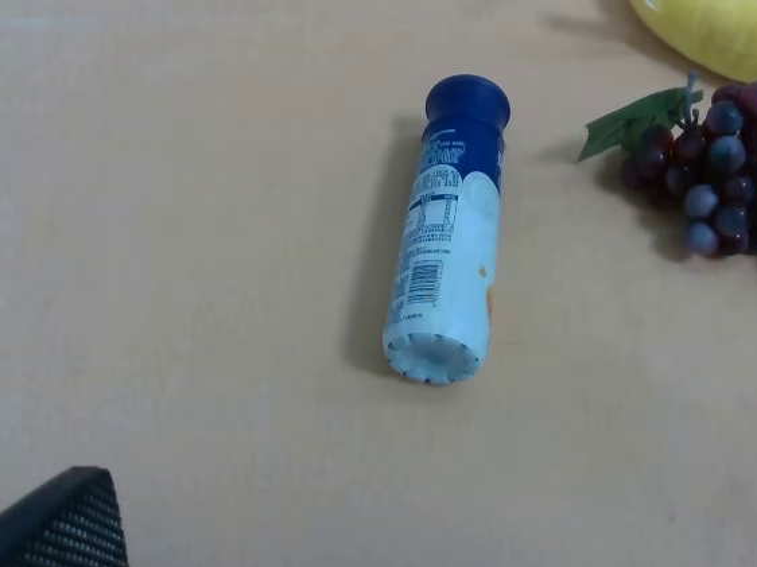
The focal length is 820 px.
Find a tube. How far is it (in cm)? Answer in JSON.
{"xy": [445, 257], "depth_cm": 38.6}
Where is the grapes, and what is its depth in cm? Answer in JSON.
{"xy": [754, 167], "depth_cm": 43.1}
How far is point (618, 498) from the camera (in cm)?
37.8
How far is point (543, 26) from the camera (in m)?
0.554
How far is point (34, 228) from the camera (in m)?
0.444
